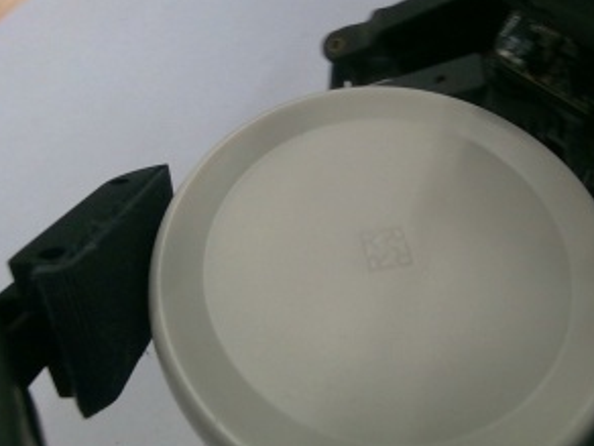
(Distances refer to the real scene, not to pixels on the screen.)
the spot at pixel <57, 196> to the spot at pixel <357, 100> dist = 249 millimeters
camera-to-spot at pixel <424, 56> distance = 132 millimeters
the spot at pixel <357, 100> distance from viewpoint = 86 millimeters
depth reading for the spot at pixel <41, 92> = 331 millimeters
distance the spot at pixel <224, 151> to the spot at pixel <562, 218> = 61 millimeters
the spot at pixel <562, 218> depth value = 71 millimeters
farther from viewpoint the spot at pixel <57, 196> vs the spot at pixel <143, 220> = The spot at pixel <57, 196>
